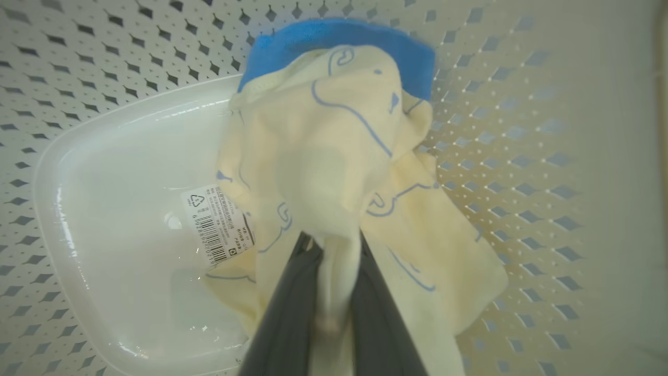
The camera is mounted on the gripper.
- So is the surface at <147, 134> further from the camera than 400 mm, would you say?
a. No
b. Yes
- a
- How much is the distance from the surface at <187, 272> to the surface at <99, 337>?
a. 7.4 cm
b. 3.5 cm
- a
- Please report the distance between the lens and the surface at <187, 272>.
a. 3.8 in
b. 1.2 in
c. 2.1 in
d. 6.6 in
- d
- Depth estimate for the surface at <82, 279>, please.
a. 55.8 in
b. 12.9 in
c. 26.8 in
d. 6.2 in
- d
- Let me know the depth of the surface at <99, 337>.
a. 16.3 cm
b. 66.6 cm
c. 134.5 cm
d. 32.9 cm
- a
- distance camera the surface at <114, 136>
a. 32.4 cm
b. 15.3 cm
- b
